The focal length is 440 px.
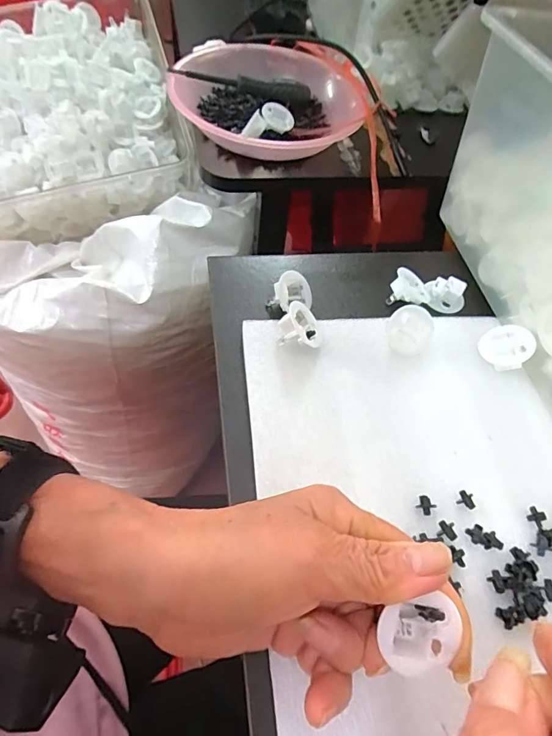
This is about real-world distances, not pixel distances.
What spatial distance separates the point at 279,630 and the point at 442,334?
0.710 feet

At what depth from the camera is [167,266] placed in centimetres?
47.5

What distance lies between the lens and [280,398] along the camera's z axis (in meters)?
0.28

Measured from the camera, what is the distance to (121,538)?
16.8cm

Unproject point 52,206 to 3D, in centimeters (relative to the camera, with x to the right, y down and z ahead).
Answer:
(-24.9, -18.0, 49.5)

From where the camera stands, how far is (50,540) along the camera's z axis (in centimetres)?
17.4

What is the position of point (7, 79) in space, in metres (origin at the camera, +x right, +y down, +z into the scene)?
(-0.323, -0.347, 0.533)

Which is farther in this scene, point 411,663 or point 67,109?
point 67,109

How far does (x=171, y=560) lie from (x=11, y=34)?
671 mm

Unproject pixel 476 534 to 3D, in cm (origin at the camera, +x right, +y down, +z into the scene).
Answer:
(10.8, 9.0, 23.8)

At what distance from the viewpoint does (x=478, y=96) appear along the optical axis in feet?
1.10

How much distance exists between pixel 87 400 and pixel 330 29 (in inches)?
23.54

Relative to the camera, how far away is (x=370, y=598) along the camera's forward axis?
165mm

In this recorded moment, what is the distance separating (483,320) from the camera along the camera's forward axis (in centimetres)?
33.0

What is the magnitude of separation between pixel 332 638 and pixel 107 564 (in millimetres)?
94

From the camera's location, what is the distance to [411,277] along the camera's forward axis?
33.9cm

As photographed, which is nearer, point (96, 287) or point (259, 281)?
point (259, 281)

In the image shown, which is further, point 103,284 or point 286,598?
point 103,284

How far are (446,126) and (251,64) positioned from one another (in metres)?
0.23

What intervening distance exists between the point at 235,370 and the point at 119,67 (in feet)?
1.51

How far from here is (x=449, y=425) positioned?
274mm

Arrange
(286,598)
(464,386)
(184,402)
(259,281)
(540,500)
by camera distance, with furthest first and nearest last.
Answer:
(184,402) > (259,281) > (464,386) > (540,500) > (286,598)

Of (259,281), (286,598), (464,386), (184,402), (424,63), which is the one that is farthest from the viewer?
(184,402)
